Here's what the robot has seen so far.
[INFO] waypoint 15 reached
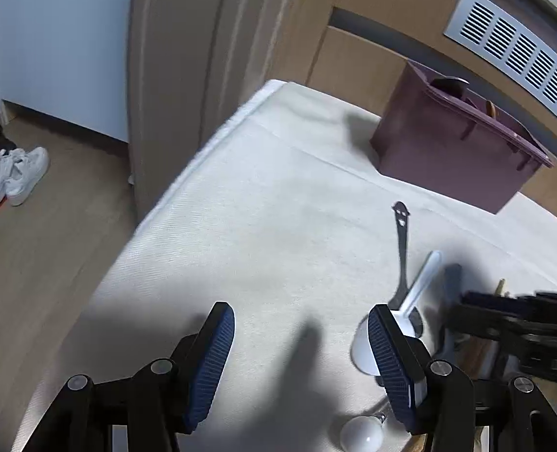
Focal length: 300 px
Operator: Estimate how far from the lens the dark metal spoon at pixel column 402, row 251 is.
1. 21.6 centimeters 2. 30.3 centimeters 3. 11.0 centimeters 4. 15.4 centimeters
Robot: 1
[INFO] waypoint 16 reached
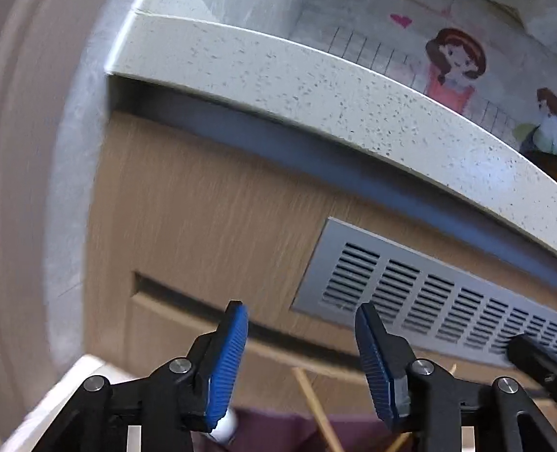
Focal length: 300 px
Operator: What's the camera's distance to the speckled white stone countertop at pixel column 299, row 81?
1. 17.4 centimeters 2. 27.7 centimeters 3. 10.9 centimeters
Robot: 1
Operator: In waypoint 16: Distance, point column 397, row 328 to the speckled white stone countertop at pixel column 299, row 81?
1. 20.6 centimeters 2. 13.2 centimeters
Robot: 1
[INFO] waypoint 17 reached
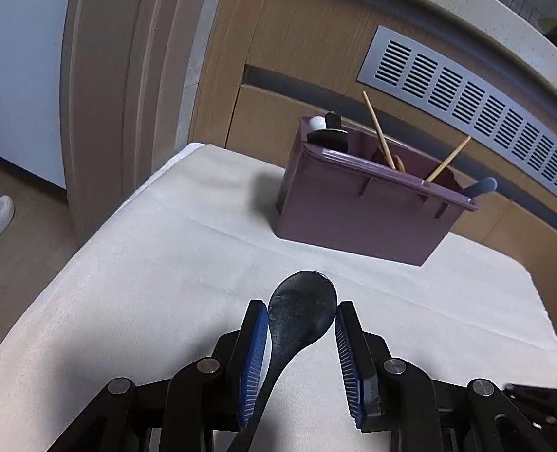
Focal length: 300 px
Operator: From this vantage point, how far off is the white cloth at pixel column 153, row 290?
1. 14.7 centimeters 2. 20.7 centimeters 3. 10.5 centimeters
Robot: 2
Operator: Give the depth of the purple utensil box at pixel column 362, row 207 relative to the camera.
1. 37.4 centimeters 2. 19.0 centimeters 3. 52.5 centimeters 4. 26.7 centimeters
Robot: 4
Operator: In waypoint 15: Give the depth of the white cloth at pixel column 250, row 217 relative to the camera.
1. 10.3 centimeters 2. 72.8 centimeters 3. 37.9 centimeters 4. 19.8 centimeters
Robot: 4
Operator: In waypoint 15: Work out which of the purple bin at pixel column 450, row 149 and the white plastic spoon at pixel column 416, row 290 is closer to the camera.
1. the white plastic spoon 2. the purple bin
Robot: 1
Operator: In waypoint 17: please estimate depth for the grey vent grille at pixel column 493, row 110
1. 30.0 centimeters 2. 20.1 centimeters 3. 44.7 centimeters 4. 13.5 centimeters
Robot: 1
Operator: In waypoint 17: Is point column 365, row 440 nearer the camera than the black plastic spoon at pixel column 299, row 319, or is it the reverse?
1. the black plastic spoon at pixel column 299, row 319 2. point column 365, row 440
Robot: 1
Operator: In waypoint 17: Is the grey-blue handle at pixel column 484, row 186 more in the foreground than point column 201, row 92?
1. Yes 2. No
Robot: 1
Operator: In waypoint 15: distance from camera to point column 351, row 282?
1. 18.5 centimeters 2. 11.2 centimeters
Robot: 1
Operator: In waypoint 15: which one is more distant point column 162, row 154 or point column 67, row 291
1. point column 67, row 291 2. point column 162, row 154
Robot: 1
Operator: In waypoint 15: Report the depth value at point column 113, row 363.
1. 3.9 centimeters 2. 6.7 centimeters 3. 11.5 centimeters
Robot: 3
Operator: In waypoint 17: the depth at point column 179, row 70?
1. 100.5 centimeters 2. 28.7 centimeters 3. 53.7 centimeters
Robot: 2
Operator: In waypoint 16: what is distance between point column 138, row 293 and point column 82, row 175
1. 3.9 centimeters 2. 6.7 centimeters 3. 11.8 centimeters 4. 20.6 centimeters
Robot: 3
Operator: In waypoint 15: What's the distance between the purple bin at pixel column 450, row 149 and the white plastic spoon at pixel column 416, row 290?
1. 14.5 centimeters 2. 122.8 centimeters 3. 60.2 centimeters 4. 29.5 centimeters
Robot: 1
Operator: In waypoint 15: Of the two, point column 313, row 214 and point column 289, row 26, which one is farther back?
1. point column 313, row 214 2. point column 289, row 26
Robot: 2
